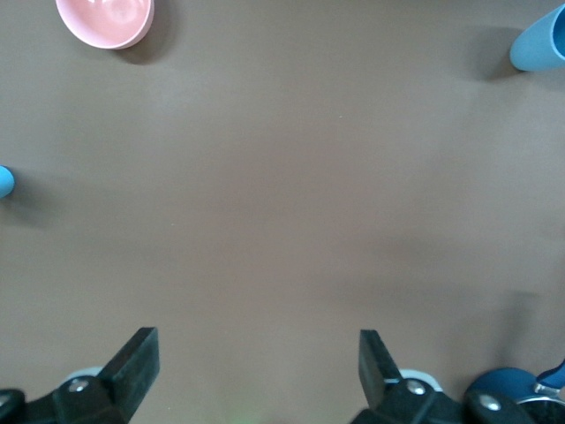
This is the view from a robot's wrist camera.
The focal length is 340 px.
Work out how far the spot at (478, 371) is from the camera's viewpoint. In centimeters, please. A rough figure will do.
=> Approx. 63 cm
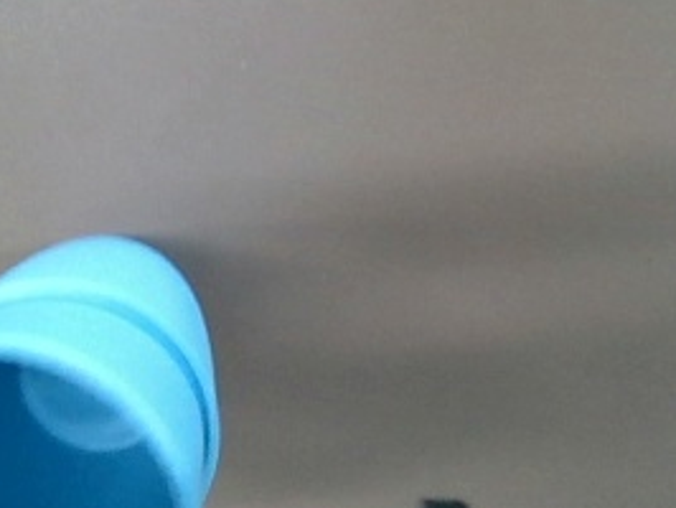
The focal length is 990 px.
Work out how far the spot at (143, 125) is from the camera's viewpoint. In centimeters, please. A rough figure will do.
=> Approx. 33 cm
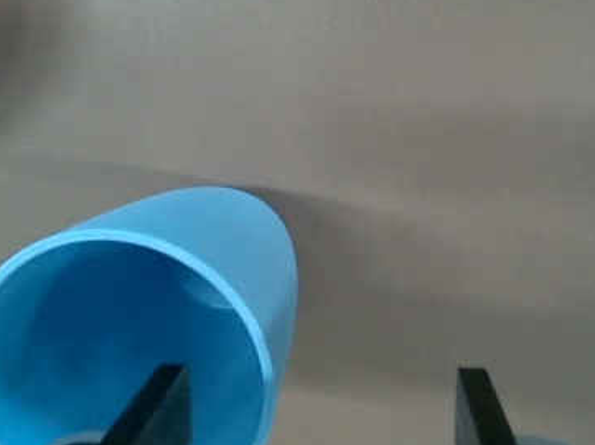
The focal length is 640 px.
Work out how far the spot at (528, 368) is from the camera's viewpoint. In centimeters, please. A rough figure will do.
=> Approx. 26 cm
